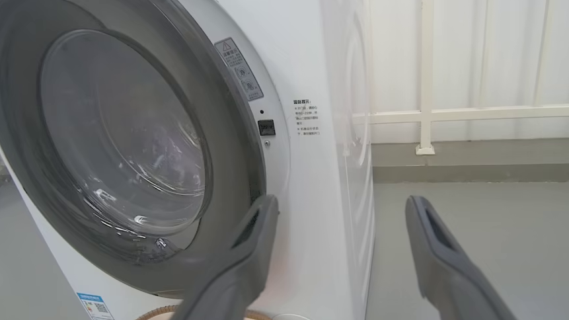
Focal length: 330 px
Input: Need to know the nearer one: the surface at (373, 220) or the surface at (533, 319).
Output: surface at (533, 319)
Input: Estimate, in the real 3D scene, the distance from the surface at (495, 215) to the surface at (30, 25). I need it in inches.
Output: 45.2
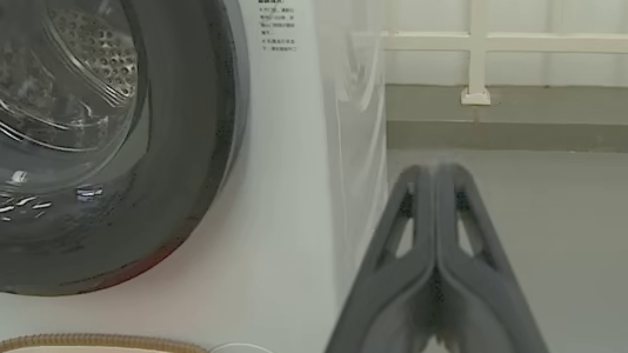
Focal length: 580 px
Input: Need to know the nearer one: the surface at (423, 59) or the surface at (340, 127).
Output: surface at (340, 127)
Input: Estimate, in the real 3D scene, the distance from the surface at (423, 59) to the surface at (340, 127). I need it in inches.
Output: 37.8
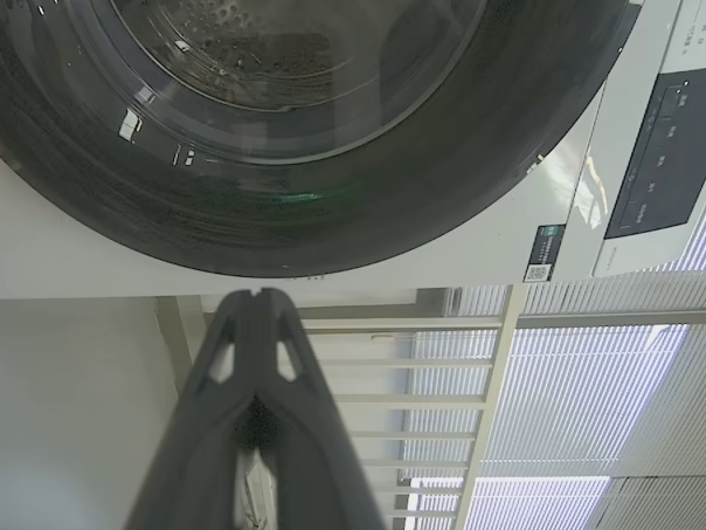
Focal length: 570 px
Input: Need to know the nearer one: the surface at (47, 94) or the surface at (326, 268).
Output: surface at (47, 94)
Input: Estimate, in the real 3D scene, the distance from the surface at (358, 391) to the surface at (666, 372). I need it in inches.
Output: 43.5
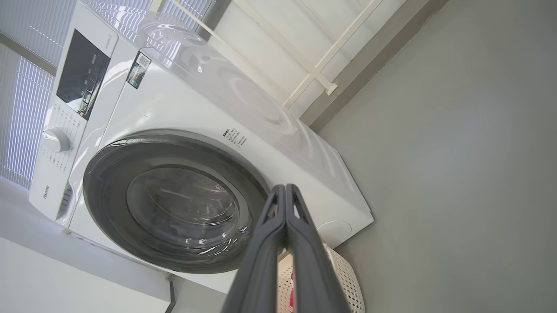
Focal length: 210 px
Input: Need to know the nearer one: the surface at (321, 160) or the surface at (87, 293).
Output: surface at (321, 160)
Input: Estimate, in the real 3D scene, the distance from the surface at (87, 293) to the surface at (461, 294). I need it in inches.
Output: 88.2
